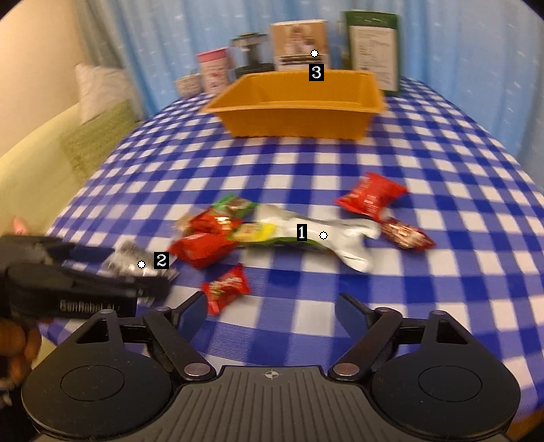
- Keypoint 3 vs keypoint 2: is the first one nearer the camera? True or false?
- false
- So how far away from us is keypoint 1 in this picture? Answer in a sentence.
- The depth is 20 cm.
